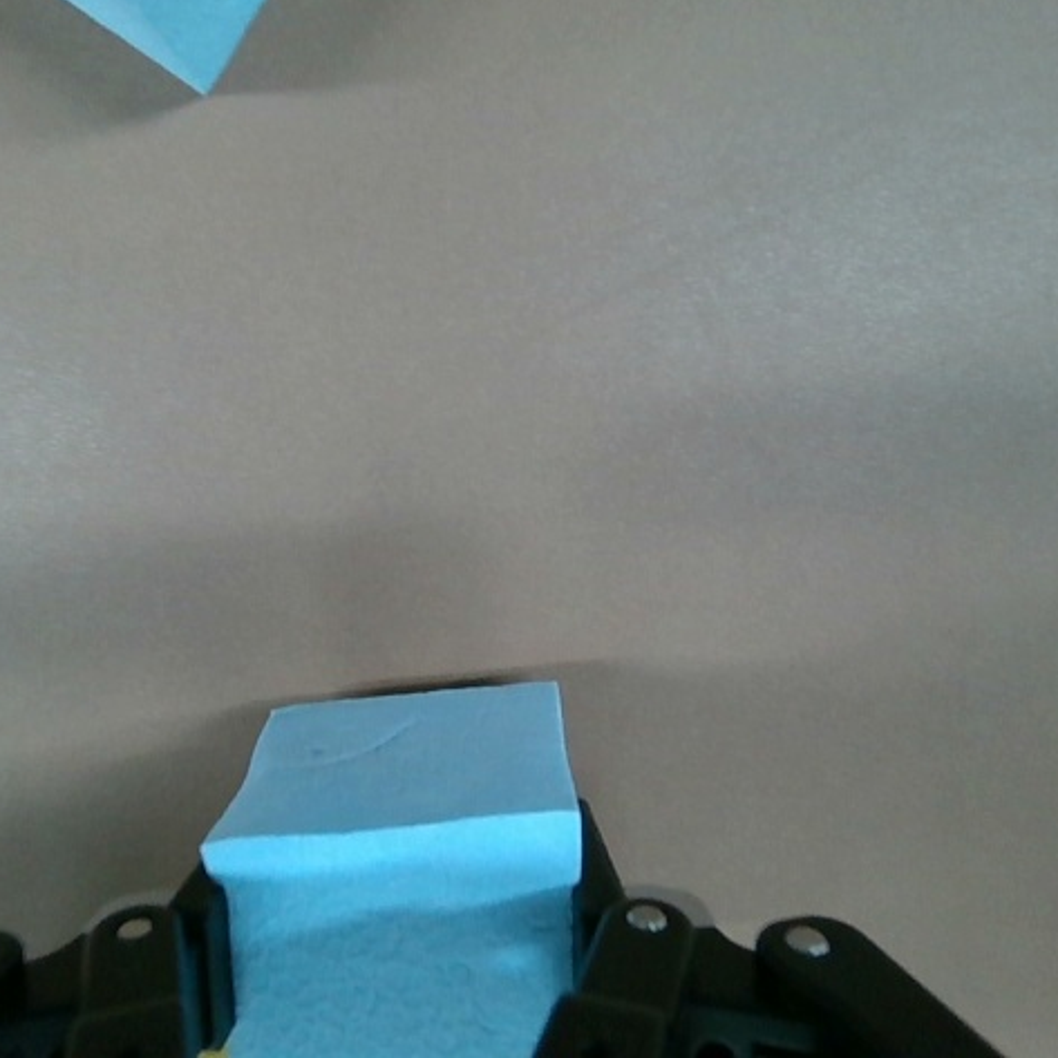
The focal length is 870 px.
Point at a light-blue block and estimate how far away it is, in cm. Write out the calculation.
Location: (392, 851)
Edges: (228, 898), (580, 865)
Size in pixels = sqrt((580 - 228)^2 + (898 - 865)^2) = 354 px
True size: about 5.2 cm
Depth = focal length * true size / size in pixels = 870 * 5.2 / 354 = 12.8 cm
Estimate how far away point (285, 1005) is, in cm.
12.6
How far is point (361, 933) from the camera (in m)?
0.126
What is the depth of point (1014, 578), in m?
0.199
